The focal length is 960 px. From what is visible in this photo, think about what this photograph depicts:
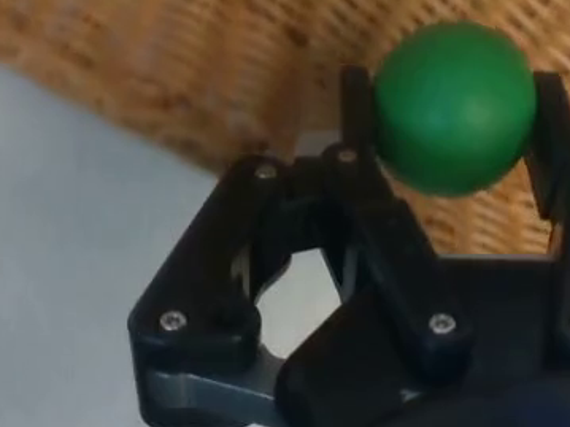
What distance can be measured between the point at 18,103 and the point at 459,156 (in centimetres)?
18.9

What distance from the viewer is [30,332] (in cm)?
40.4

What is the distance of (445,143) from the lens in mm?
202

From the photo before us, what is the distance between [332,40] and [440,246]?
3.00 inches

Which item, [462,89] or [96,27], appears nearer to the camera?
[462,89]

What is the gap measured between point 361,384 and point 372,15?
199mm

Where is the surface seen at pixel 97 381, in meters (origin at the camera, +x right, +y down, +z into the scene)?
(-0.081, 0.073, 0.423)

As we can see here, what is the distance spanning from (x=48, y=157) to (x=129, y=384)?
120 millimetres

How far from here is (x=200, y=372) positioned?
0.487 feet

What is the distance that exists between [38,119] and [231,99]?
8.8 cm

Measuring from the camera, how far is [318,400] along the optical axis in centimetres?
13.2

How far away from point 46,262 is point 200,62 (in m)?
0.13

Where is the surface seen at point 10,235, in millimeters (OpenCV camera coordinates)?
(-104, 9, 374)

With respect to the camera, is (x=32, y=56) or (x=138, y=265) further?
(x=138, y=265)

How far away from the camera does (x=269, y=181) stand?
18.1cm

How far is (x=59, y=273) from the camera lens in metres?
0.39

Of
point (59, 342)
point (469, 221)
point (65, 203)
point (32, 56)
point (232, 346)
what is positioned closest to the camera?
point (232, 346)

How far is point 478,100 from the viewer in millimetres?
200

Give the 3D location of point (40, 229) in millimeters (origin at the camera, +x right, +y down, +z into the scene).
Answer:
(-93, 6, 373)

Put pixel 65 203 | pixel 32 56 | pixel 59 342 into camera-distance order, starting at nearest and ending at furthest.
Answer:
1. pixel 32 56
2. pixel 65 203
3. pixel 59 342

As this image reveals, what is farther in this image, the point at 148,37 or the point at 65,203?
the point at 65,203

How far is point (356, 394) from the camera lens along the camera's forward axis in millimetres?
131

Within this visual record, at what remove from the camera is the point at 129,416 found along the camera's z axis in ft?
1.43
